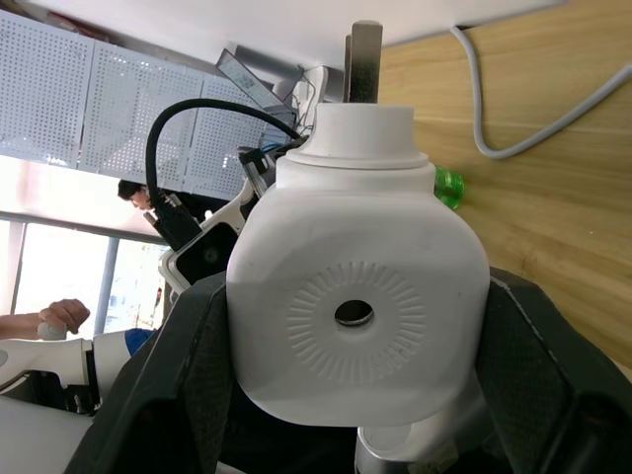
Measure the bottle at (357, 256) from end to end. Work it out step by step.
Physical size ~ 7.3 cm
Edges: (357, 104), (357, 426)
Apparent size = 426 - 104 = 322 px
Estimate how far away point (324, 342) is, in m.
0.084
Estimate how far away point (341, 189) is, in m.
0.079
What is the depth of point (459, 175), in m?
0.392
